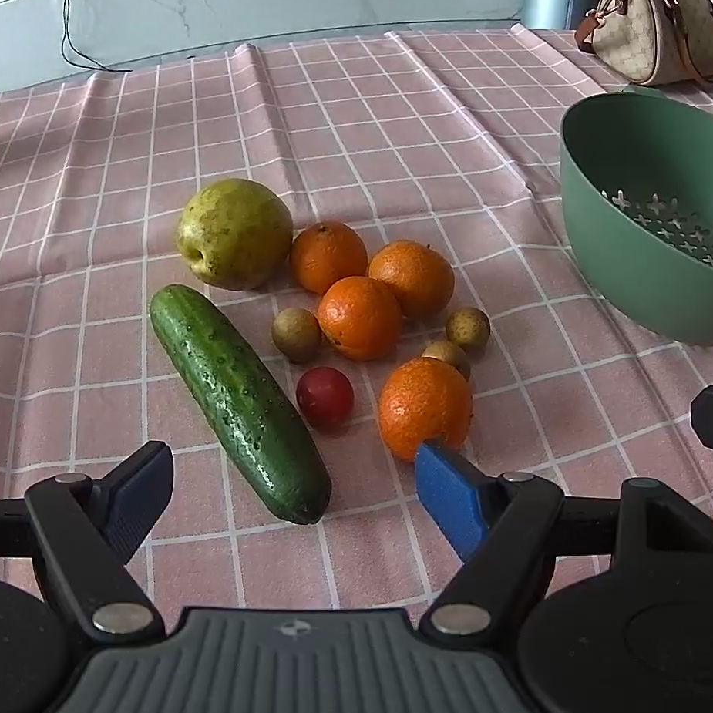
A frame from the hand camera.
[request] If this photo were printed as a transparency, would the beige handbag appear on the left or right when viewed face-down?
[reply] left
[request] If the orange seen at 425,396 were pushed toward the right edge of the photo, would it get horizontally farther from the beige handbag?
[reply] no
[request] Suppose the small brown fruit seen at 297,333 and the beige handbag were shifted, keeping their distances from the camera, so it looked straight through both. Which would be in front, the small brown fruit seen at 297,333 or the beige handbag?
[reply] the small brown fruit
[request] Which side of the cucumber, right or left in the camera view, faces away from the orange seen at 425,396?
[reply] left
[request] For the slowest grab of the green colander bowl seen at 691,225, should the gripper parked at the right or left edge of the picture be used?
[reply] left
